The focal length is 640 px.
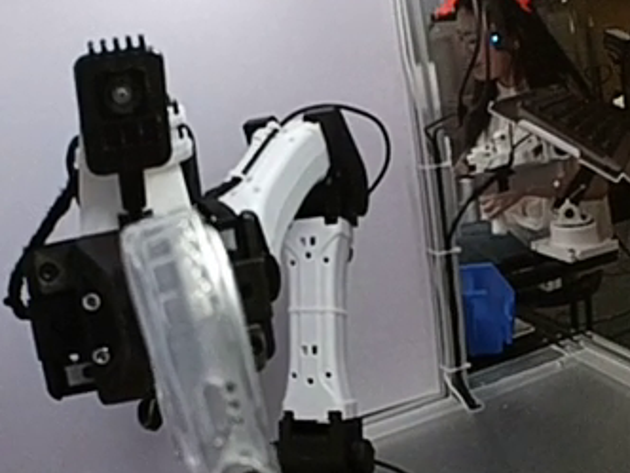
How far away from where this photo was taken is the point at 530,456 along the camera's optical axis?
2.302ft

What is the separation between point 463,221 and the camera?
0.828 m

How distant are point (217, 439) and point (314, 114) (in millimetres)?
517

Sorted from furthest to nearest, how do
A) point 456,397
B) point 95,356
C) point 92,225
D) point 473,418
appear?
point 456,397
point 473,418
point 92,225
point 95,356

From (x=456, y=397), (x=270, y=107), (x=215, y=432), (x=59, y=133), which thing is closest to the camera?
(x=215, y=432)

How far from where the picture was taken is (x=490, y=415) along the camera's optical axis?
2.662ft

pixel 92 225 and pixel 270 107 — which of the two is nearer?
pixel 92 225

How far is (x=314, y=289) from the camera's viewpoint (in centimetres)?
59.5

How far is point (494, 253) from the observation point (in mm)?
1440

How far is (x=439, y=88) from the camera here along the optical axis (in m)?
0.792

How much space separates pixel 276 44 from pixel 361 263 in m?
0.295

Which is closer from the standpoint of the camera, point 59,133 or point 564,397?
point 59,133

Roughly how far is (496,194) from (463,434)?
321mm

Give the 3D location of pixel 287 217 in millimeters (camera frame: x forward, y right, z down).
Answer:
(486, -21, -14)

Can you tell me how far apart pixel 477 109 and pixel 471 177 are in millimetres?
91

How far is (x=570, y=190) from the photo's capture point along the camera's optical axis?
4.403 ft

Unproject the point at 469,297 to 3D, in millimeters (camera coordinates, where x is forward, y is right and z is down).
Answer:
(989, 245, 94)

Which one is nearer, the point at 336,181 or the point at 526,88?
the point at 336,181

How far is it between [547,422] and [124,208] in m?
0.677

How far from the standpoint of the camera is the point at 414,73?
0.788 metres

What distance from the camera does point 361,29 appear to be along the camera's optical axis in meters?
0.772

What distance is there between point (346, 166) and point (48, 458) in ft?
1.722

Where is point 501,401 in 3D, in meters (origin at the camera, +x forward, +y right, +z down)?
(0.840, 0.261, 0.225)
